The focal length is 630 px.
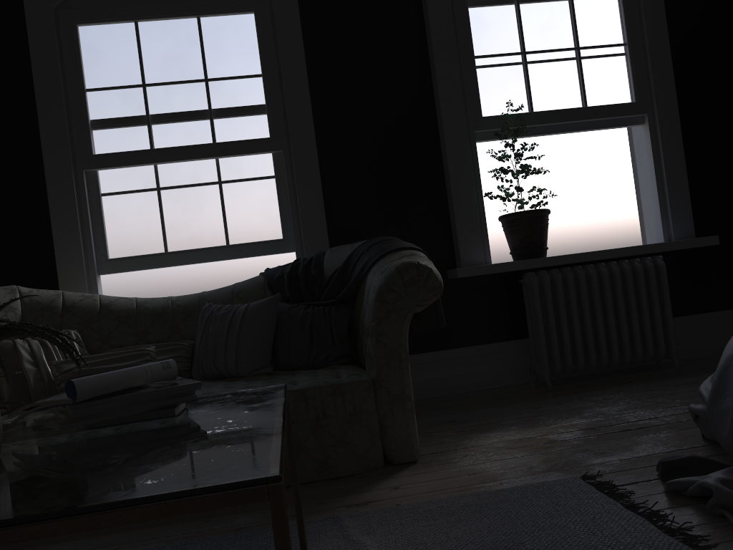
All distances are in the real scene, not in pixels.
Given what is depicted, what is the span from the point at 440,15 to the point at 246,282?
2427 millimetres

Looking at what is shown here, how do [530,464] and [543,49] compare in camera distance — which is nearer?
[530,464]

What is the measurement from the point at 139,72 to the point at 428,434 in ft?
10.3

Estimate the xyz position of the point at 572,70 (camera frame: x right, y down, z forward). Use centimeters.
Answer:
(156, -164, 480)

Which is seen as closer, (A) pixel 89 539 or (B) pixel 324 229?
(A) pixel 89 539

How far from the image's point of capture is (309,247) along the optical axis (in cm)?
447

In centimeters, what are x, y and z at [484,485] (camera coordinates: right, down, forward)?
(47, 79, 252)

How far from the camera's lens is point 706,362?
467 centimetres

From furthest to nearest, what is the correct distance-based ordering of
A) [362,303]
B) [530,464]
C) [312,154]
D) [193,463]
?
[312,154] > [362,303] > [530,464] > [193,463]

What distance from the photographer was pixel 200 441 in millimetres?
1272

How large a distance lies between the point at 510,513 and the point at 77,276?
3.34m

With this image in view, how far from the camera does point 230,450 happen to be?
3.80 feet

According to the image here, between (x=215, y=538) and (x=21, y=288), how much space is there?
227 centimetres

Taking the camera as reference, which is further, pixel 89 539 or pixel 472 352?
pixel 472 352

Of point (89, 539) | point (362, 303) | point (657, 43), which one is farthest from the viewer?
point (657, 43)

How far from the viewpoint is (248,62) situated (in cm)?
451

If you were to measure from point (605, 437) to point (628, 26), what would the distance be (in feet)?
11.1

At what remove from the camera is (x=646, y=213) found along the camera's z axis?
16.9 feet

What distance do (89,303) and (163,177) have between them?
3.67 ft

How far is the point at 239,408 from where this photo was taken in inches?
64.2

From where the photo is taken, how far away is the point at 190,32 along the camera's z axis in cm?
447

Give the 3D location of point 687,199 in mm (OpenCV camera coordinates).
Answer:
(2439, -670, 4822)

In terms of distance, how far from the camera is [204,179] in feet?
14.8
